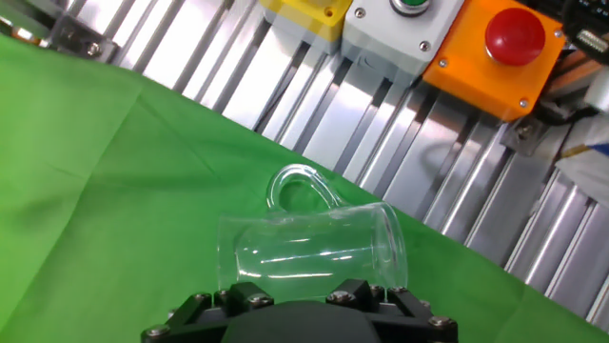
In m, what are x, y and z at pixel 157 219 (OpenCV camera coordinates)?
(-0.128, 0.044, 0.369)

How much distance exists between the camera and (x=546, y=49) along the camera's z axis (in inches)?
12.13

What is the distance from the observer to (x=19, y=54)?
37.3 cm

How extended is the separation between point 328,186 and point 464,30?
15.7cm

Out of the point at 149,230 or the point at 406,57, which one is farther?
the point at 149,230

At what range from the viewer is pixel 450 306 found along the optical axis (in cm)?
35.6

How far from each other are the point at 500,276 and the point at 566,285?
0.058 metres

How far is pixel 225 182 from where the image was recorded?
0.369 m

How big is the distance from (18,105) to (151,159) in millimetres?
127

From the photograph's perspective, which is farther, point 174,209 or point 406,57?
point 174,209

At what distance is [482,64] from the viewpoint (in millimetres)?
309

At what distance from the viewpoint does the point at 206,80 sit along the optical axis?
1.249 feet

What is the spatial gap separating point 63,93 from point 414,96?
30.2 centimetres

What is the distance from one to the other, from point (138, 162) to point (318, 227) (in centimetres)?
16.3

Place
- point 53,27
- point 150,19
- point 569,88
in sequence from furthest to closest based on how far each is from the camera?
point 150,19 → point 53,27 → point 569,88

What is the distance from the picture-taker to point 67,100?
369 millimetres

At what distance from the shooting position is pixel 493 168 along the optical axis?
0.369 metres

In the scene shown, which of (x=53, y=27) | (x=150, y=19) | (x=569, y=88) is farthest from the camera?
(x=150, y=19)

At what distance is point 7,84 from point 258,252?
0.867 feet

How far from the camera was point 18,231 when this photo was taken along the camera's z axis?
1.217 ft

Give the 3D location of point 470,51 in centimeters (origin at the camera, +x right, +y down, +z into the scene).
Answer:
(11.7, -8.3, 31.0)

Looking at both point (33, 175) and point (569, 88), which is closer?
point (569, 88)

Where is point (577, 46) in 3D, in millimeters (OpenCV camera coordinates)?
(120, -54, 191)
